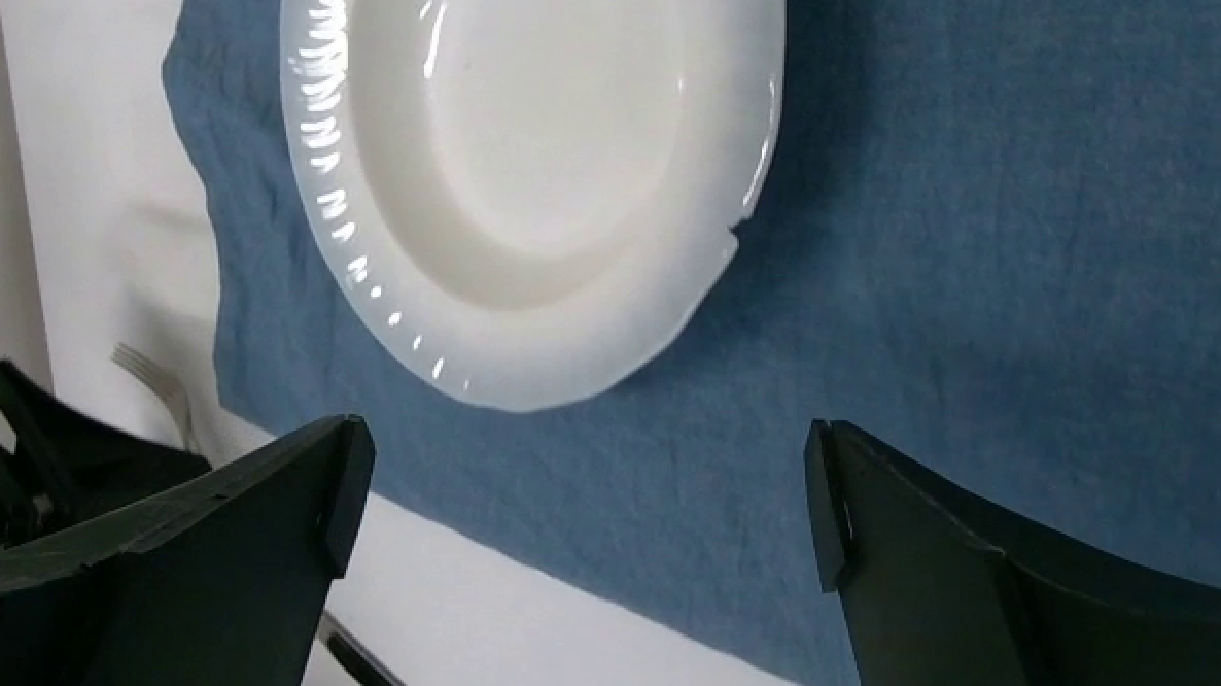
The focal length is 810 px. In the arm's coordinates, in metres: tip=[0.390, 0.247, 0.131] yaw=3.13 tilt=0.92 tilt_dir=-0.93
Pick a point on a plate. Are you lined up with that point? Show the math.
Plate: at (536, 31)
Going straight down, the gripper lands at: (826, 350)
Offset right in the picture ≈ -0.101 m
Offset up in the picture ≈ 0.095 m
Picture right, in the arm's axes = (cos(yaw), sin(yaw)) = (cos(3.13), sin(3.13)) = (-1.000, 0.012)
Picture up, in the arm's axes = (-sin(yaw), cos(yaw)) = (-0.012, -1.000)
Move = offset right · picture right + offset up · picture up = -0.101 · (-1.000, 0.012) + 0.095 · (-0.012, -1.000) = (0.100, -0.096) m
Target = tip + move = (0.390, 0.247) + (0.100, -0.096) = (0.490, 0.151) m
Length of the move = √(0.100² + (-0.096)²) = 0.139 m
Lined up (within 0.02 m)? 0.139 ≥ 0.02, so no
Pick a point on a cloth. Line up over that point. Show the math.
Cloth: at (993, 268)
Going straight down, the gripper lands at: (826, 350)
Offset right in the picture ≈ 0.043 m
Offset up in the picture ≈ 0.025 m
Picture right, in the arm's axes = (cos(yaw), sin(yaw)) = (cos(3.13), sin(3.13)) = (-1.000, 0.012)
Picture up, in the arm's axes = (-sin(yaw), cos(yaw)) = (-0.012, -1.000)
Move = offset right · picture right + offset up · picture up = 0.043 · (-1.000, 0.012) + 0.025 · (-0.012, -1.000) = (-0.043, -0.024) m
Target = tip + move = (0.390, 0.247) + (-0.043, -0.024) = (0.347, 0.223) m
Length of the move = √((-0.043)² + (-0.024)²) = 0.049 m
Lined up before the move (within 0.02 m)? 0.049 ≥ 0.02, so no
